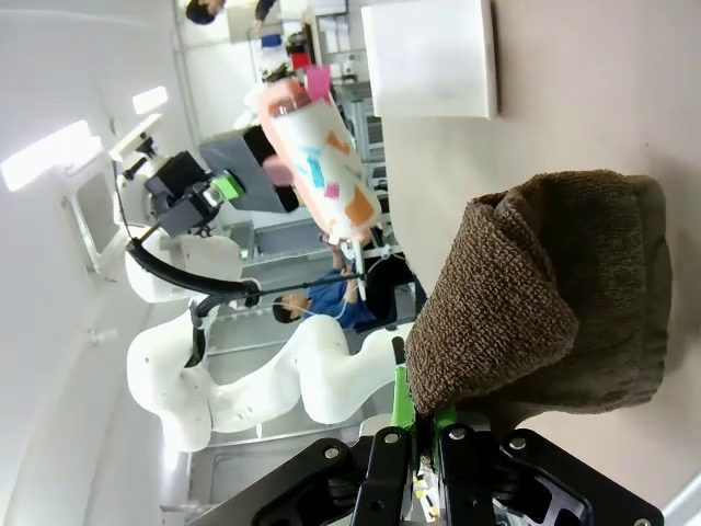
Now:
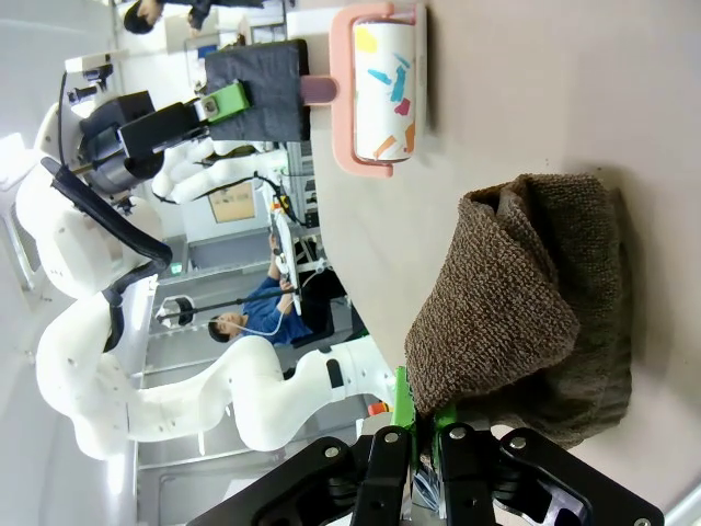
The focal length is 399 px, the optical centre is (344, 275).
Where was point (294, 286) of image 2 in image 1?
[359, 272]
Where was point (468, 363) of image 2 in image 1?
moved
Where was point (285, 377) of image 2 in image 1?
[351, 355]
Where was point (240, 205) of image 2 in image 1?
hidden
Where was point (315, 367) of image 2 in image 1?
[381, 345]
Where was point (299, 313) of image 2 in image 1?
[363, 299]
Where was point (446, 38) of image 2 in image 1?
[511, 29]
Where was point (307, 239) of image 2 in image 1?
[373, 226]
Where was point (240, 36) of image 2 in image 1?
[305, 25]
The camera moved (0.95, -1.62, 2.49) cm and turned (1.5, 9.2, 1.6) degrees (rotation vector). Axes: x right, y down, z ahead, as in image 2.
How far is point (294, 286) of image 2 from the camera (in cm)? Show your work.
Same point in image 1: (359, 272)
Lens distortion: small
Without the rotation = (359, 272) rotated by (-1.5, -9.2, -1.6) degrees = (295, 283)
Shift in y = 283 - 286 = -3 px, too small to triangulate
Depth ≈ 233.5 cm
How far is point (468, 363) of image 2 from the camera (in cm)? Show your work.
Same point in image 1: it moved, so can't triangulate
Depth ≈ 11.1 cm
